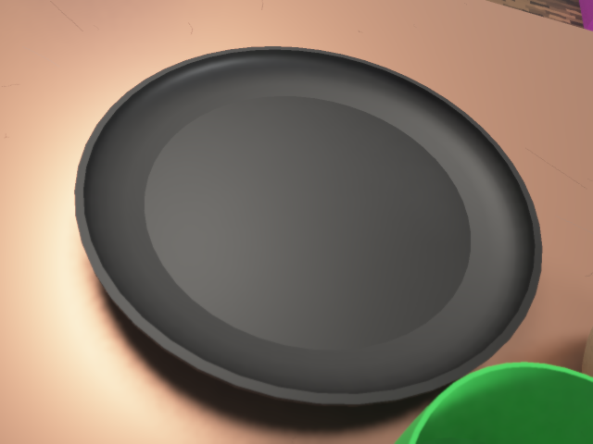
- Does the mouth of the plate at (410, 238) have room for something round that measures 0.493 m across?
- no
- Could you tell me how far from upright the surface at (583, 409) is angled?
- 1 degree
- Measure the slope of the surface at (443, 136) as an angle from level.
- 24 degrees
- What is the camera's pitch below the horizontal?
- 50 degrees
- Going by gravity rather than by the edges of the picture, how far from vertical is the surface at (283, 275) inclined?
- 90 degrees
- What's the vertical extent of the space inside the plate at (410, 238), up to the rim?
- 0.020 m
